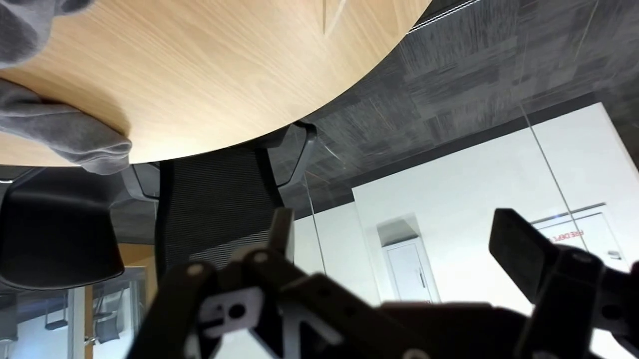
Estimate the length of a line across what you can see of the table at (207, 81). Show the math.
Actual span ≈ 50.7 cm
Edges: (13, 81), (357, 81)
Apparent span = 357 - 13 = 344 px
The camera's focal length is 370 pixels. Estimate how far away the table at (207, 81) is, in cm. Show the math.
Distance from the camera = focal length × actual span / apparent span = 370 × 50.7 / 344 = 54.5 cm
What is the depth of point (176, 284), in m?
0.101
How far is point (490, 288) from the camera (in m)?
2.990
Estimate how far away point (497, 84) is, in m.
2.391
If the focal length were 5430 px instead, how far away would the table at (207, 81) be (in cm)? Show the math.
Distance from the camera = focal length × actual span / apparent span = 5430 × 50.7 / 344 = 800.3 cm
